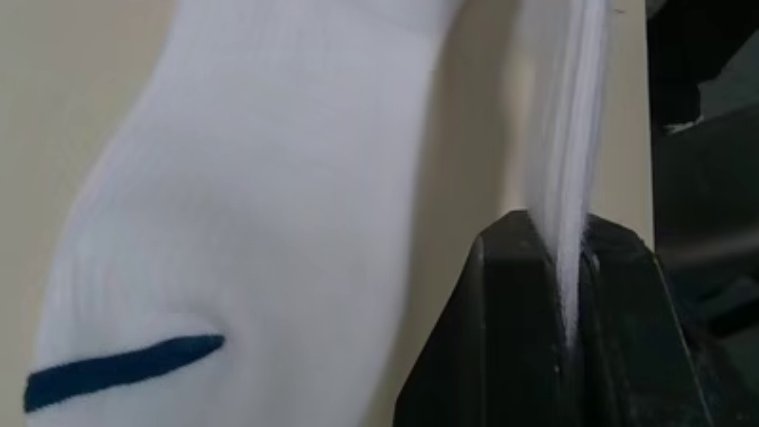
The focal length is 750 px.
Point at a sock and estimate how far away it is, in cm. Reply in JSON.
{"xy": [222, 304], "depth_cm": 17.0}
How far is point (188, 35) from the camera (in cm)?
21.5
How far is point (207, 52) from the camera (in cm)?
21.3
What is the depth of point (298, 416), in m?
0.160
